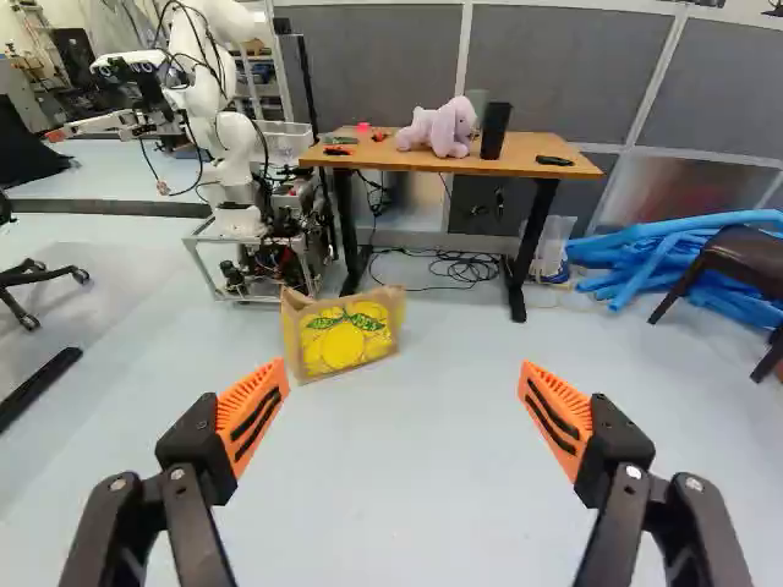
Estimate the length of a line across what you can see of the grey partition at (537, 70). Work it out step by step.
True size ≈ 80.0 cm
Endpoints: (467, 65), (649, 80)
Size in pixels = √((649 - 467)² + (80 - 65)²) = 183 px
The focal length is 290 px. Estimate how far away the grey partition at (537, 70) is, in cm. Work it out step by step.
Distance = focal length · true size / size in pixels = 290 · 80.0 / 183 = 126.8 cm
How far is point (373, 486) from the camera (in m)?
0.89
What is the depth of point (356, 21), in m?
1.25
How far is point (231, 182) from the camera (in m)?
1.10
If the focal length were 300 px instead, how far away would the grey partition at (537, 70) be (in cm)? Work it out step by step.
Distance = focal length · true size / size in pixels = 300 · 80.0 / 183 = 131.1 cm
